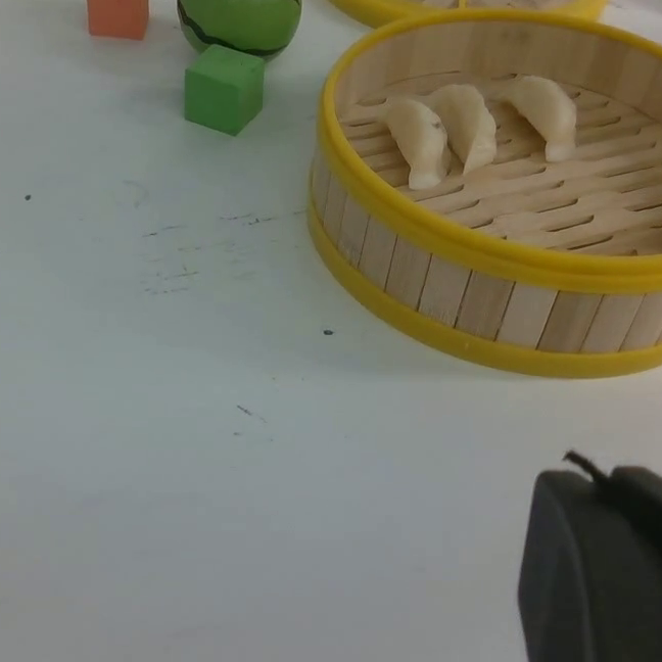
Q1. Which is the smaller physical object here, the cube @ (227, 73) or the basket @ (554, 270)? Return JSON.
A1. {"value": "cube"}

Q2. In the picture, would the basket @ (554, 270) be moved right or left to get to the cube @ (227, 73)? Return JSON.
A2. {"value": "left"}

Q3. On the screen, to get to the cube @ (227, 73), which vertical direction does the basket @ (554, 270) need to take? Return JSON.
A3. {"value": "up"}

